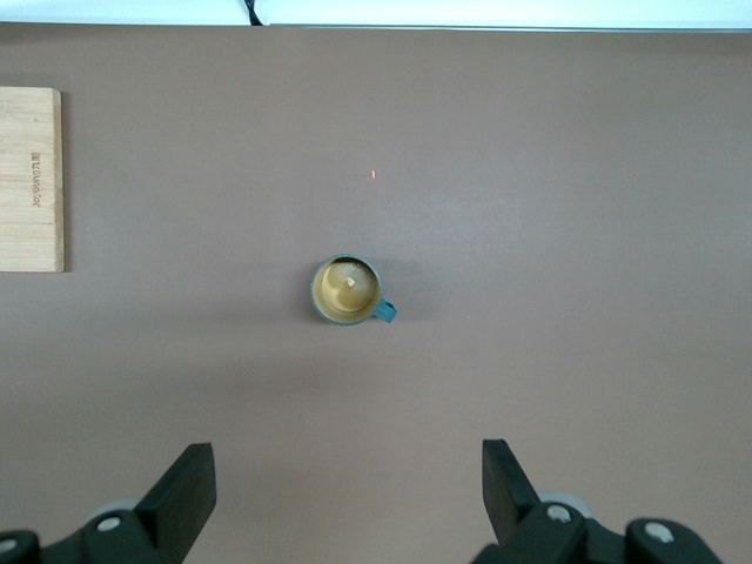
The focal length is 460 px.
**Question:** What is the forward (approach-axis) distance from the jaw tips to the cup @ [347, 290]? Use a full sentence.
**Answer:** Moving straight along its axis, the tool tip reaches the level of the cup @ [347, 290] after 16.8 in.

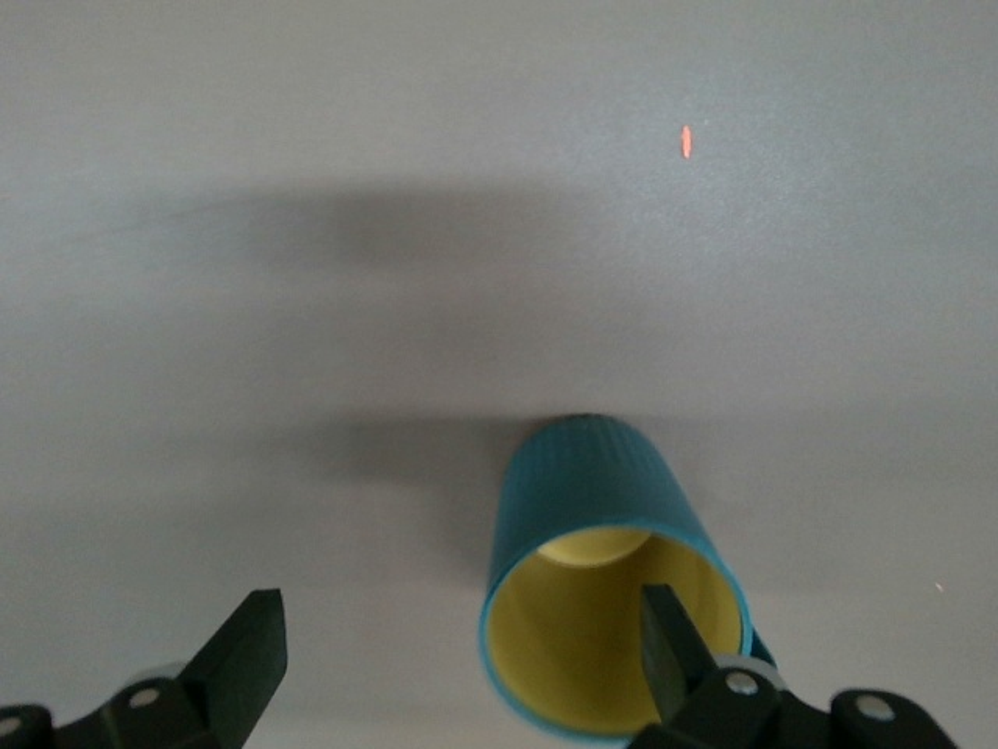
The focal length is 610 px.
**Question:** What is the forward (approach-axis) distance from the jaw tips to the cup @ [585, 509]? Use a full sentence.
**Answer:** Moving straight along its axis, the tool tip reaches the level of the cup @ [585, 509] after 1.1 in.

